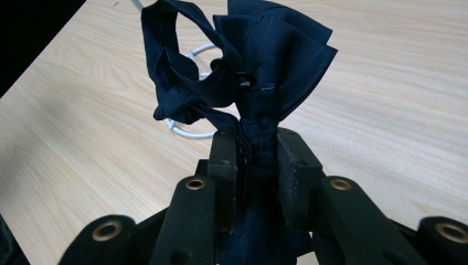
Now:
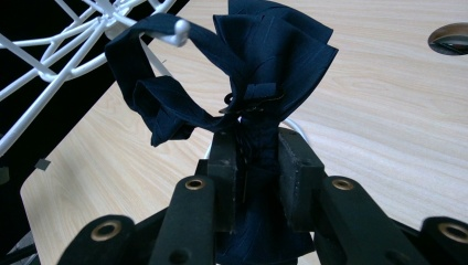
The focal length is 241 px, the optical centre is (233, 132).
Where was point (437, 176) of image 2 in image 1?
[365, 77]
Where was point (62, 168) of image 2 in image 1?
[10, 120]
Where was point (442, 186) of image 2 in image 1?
[368, 84]
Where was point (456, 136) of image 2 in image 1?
[381, 44]
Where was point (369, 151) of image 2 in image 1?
hidden
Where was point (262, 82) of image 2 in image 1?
moved
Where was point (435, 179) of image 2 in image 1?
[363, 80]
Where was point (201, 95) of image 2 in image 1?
hidden
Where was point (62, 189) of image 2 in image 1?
[13, 139]
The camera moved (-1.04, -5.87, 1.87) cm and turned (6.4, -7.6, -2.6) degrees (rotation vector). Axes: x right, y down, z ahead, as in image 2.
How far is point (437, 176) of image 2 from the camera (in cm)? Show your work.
Match in image 1: (365, 77)
Lens distortion: small
Corrected for the turn = (365, 77) rotated by (-6.4, 7.6, 2.6) degrees = (409, 108)
Shift in y = 108 - 176 = -68 px
Pixels from centre = 108 - 132 = -24 px
Depth = (focal length × move down - pixels from centre × move ahead) / shift = (241 × (-5.87) - (-24) × 1.87) / (-68) = (-1414.67 - (-44.88)) / (-68) = -1369.79 / (-68) = 20.1 cm
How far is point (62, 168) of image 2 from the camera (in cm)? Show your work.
Match in image 1: (10, 120)
Lens distortion: small
Corrected for the turn = (10, 120) rotated by (-6.4, 7.6, 2.6) degrees = (63, 138)
Shift in y = 138 - 168 = -30 px
Pixels from centre = 138 - 132 = 6 px
Depth = (focal length × move down - pixels from centre × move ahead) / shift = (241 × (-5.87) - 6 × 1.87) / (-30) = (-1414.67 - 11.22) / (-30) = -1425.89 / (-30) = 47.5 cm
